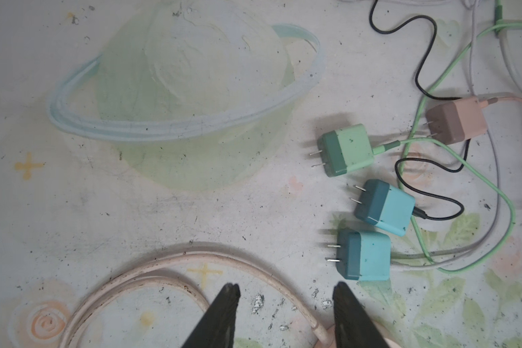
> More than 3 inches wide: is that true of the teal plug seen at (385, 205)?
No.
